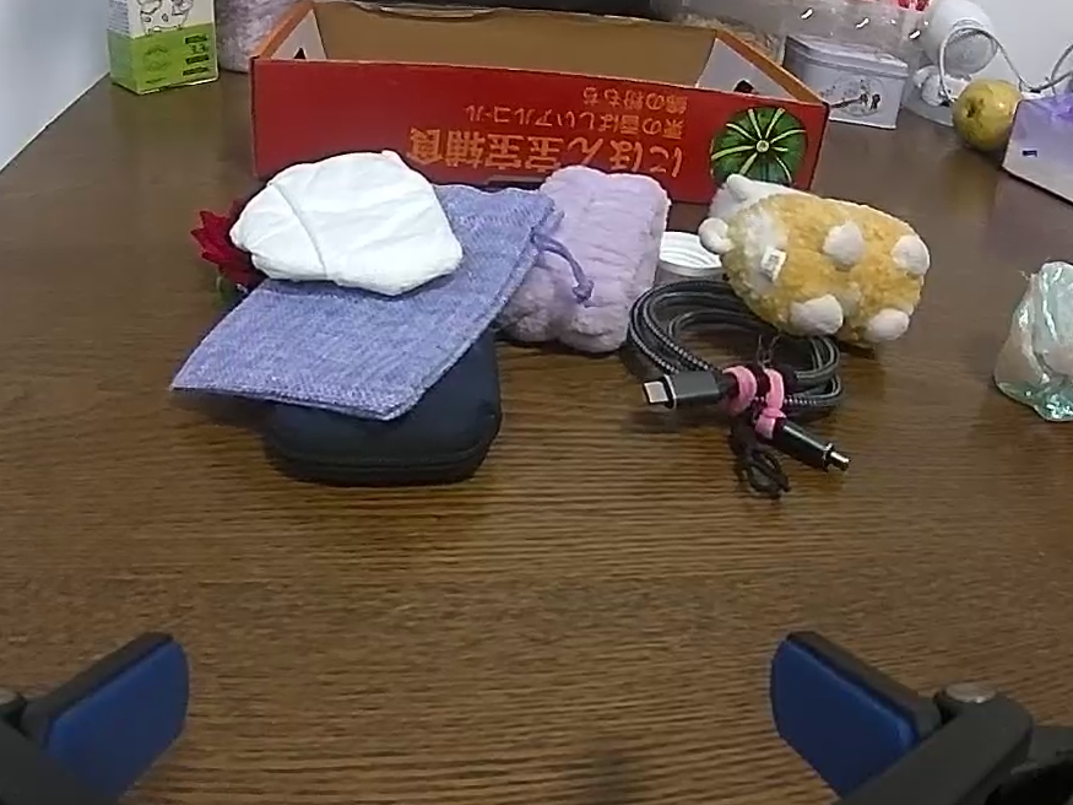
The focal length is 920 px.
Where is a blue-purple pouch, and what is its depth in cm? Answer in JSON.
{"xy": [341, 324], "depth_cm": 30.6}
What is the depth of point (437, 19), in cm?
65.5
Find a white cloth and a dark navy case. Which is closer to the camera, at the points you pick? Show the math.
White cloth: at (348, 219), depth ≈ 33.9 cm
Dark navy case: at (385, 435), depth ≈ 27.4 cm
Compare the depths: 27.4 < 33.9
Closer to the camera: dark navy case
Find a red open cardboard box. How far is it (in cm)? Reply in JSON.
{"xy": [537, 131], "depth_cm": 48.5}
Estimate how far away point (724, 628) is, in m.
0.246
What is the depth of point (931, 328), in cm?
41.5
